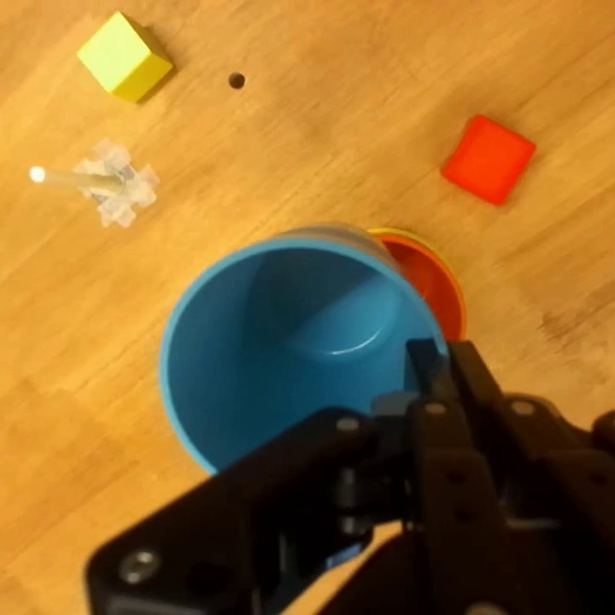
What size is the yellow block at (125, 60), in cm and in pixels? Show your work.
True span ≈ 3.9 cm
Endpoints: (100, 86), (150, 35)
Apparent span = √((150 − 100)² + (86 − 35)²) = 71 px
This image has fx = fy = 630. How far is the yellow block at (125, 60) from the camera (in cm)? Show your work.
Distance from the camera = focal length × true span ÷ apparent span = 630 × 3.9 ÷ 71 = 34.6 cm
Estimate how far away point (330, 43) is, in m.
0.35
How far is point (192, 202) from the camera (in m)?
0.39
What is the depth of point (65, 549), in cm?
47.0
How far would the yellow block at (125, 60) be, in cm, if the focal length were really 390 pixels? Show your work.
Distance from the camera = focal length × true span ÷ apparent span = 390 × 3.9 ÷ 71 = 21.4 cm
